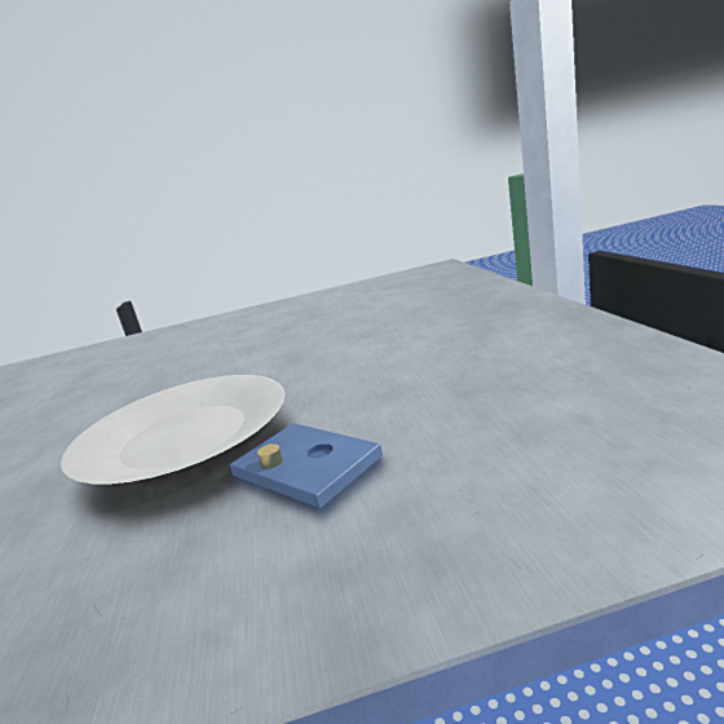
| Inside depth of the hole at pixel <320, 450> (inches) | 0.2 |
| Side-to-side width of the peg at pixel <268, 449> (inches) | 0.7 |
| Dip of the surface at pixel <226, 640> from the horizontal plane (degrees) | 0 |
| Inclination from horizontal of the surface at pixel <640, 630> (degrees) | 90 |
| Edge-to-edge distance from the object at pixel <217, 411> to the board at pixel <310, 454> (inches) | 0.4 |
